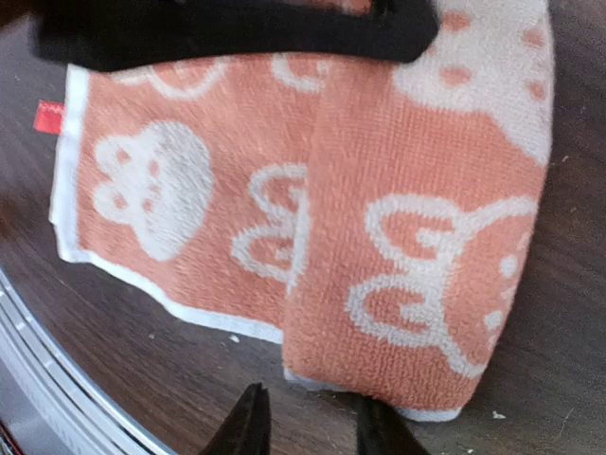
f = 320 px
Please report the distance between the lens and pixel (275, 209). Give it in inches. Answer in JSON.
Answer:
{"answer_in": 3.8}
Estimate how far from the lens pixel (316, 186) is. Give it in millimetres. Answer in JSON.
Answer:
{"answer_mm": 85}
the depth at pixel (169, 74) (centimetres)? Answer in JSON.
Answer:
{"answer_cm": 10.2}
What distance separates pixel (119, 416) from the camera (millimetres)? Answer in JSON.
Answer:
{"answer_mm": 159}
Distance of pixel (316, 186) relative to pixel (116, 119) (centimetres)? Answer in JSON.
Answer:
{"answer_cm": 9.3}
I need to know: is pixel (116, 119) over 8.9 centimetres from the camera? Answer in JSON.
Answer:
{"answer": true}
